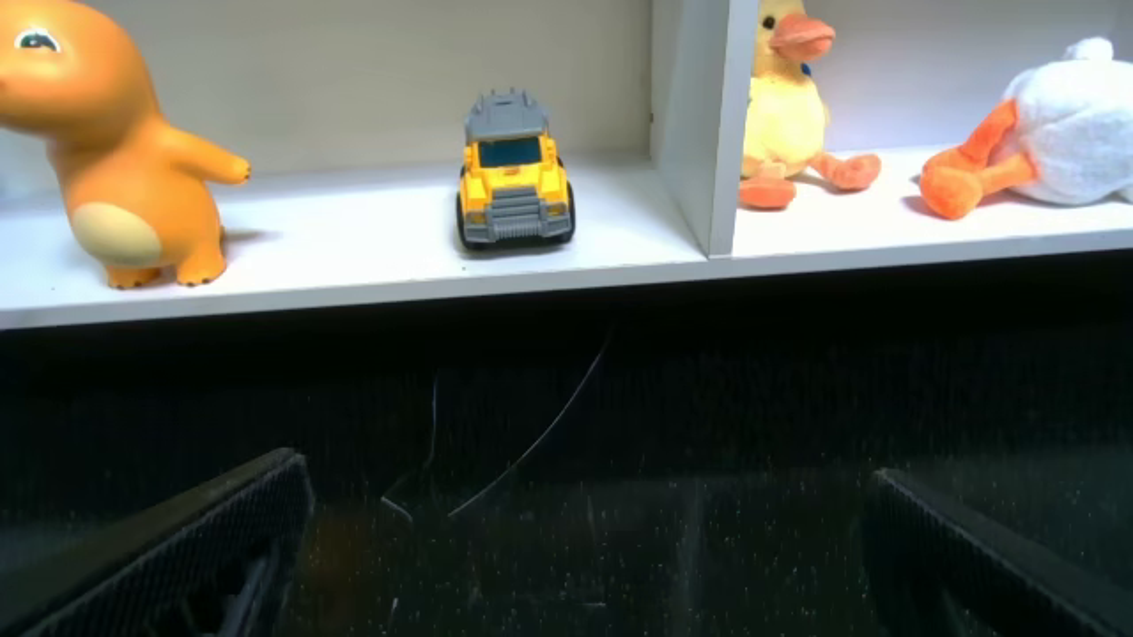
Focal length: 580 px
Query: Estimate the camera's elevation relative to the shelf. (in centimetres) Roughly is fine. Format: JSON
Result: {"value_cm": 15}
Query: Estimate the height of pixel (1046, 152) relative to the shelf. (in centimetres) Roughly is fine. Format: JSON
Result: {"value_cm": 4}
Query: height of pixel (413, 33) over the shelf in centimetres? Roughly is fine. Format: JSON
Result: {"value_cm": 9}
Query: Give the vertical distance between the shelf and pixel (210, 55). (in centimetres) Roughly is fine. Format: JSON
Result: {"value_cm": 9}
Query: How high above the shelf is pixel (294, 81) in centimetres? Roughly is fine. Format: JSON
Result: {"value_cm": 7}
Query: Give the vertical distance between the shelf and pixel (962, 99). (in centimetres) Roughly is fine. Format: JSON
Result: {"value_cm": 3}
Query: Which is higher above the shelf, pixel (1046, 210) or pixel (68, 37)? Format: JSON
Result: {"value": "pixel (68, 37)"}
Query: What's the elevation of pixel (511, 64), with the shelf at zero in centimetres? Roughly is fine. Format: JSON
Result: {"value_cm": 7}
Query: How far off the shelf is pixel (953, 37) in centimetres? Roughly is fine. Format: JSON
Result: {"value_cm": 7}
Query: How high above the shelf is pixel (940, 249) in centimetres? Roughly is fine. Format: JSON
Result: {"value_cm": 0}
